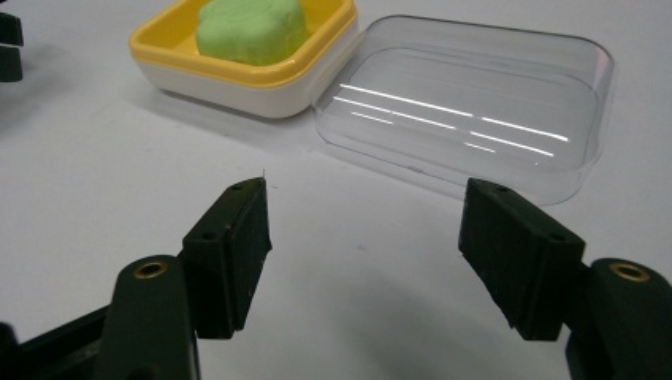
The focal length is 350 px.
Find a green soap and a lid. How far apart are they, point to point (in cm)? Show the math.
Green soap: pixel (251, 32), depth: about 18.0 cm
Lid: pixel (460, 100), depth: about 18.6 cm
Gap in the image plane: about 11.7 cm
Depth gap = 18.6 - 18.0 = 0.6 cm
Total distance = sqrt(gap in the image plane^2 + depth gap^2) = sqrt(11.7^2 + 0.6^2) = 11.7 cm
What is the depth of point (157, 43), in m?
0.225
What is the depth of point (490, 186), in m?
0.093
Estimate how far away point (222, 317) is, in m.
0.072
